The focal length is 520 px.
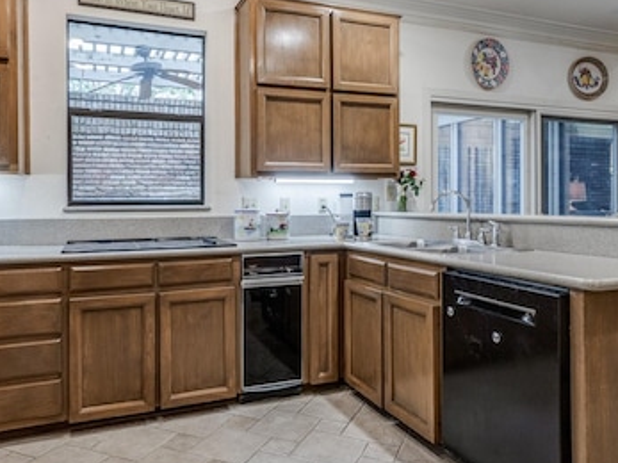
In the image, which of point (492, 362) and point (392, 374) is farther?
point (392, 374)

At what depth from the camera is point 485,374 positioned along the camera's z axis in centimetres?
212

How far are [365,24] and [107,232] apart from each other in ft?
7.23

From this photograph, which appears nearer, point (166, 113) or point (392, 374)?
point (392, 374)

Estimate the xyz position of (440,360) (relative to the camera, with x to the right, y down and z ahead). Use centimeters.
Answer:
(59, 58, 241)

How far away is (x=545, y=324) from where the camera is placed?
182 centimetres

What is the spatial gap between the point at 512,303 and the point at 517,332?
0.10 meters

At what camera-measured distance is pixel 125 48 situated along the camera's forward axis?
330 cm

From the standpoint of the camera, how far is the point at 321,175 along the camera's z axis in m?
3.61

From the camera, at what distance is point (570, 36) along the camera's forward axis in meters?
4.79

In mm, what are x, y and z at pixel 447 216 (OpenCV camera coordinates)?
(843, -98, 3215)

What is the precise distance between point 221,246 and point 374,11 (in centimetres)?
207

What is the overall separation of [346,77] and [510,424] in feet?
7.74

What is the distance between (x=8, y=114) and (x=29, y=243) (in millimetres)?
791

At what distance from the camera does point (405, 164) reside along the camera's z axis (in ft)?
13.6

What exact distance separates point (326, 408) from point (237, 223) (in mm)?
1301

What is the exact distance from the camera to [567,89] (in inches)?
191

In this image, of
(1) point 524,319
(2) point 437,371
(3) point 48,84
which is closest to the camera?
(1) point 524,319

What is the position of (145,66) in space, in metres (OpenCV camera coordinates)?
(-1.08, -1.08, 3.35)

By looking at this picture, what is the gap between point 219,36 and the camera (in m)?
3.49

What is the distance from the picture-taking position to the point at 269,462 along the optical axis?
240 cm

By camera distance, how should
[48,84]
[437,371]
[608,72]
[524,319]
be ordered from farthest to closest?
[608,72], [48,84], [437,371], [524,319]

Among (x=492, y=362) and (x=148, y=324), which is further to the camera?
(x=148, y=324)
